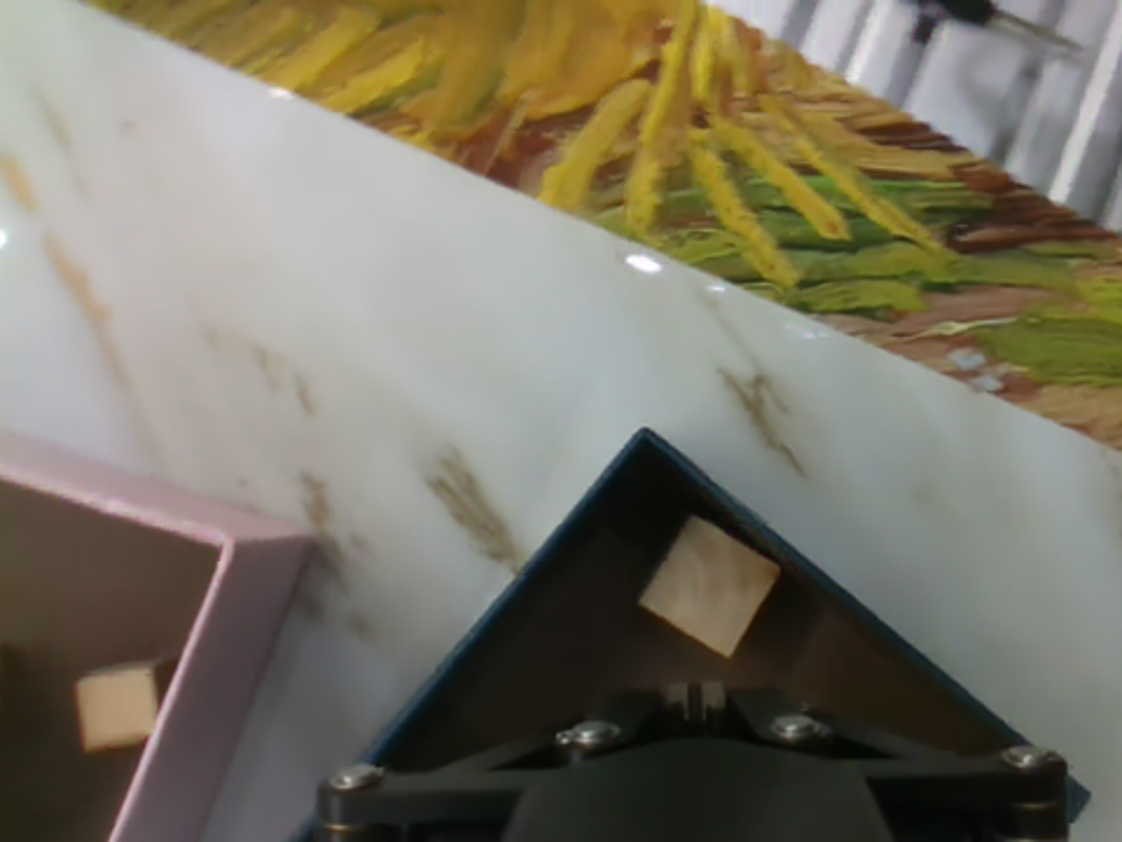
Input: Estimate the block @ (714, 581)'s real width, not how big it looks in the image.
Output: 3.0 cm.
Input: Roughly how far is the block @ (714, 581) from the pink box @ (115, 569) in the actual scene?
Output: 17.6 cm.
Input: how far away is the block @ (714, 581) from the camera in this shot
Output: 30.0 cm.
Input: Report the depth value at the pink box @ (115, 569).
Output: 31.1 cm.
